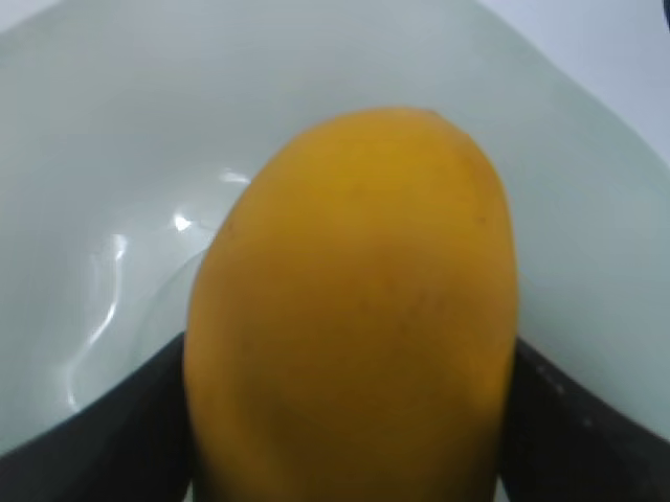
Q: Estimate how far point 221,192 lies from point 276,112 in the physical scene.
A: 3.1 cm
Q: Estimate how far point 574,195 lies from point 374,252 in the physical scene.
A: 9.0 cm
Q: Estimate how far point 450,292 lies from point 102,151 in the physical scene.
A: 9.9 cm
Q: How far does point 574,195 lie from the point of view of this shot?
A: 14.9 cm
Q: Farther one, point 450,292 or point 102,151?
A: Point 102,151
